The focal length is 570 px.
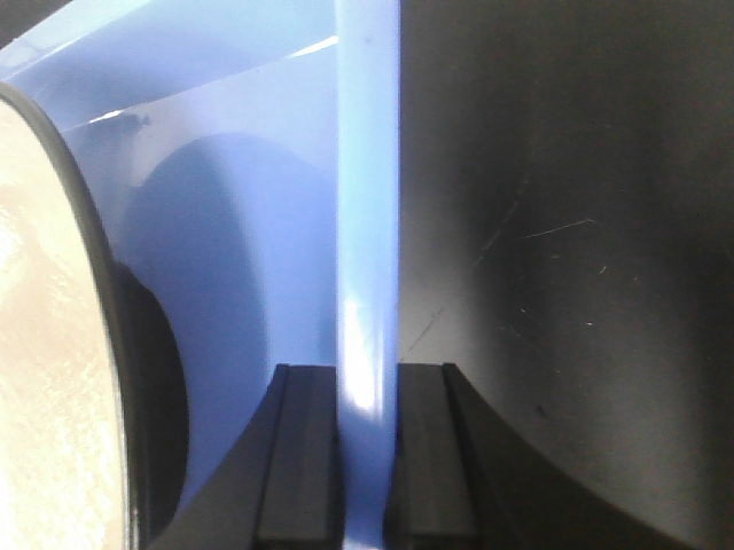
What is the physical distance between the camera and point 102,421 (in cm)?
17.8

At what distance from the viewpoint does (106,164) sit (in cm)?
21.4

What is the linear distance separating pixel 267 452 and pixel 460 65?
293 mm

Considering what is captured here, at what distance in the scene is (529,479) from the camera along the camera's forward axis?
7.1 cm

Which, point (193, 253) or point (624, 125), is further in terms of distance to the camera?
point (624, 125)

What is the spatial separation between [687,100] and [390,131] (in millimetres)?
241

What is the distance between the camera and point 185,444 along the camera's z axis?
18.4cm

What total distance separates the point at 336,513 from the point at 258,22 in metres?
0.146

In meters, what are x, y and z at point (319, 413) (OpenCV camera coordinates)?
(-0.007, 0.024, 0.089)

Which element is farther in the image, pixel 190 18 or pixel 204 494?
pixel 190 18

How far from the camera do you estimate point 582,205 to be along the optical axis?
0.306 meters

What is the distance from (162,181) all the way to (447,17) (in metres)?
0.191

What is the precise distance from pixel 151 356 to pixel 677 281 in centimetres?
24.5

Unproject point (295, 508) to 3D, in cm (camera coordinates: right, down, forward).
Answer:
(-0.9, 3.1, 7.0)

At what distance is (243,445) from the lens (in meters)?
0.083

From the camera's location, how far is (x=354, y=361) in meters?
0.089

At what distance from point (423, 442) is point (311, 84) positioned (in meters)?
0.122

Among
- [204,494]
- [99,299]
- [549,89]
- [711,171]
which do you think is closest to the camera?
[204,494]

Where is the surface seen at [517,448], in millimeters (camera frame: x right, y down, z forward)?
(21, 26, 78)

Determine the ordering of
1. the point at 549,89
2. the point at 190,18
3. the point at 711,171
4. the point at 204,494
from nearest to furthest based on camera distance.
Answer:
the point at 204,494 → the point at 190,18 → the point at 711,171 → the point at 549,89

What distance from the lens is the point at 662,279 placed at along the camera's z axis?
0.287m

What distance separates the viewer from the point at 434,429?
8.6cm

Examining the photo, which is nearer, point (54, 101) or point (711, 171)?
point (54, 101)
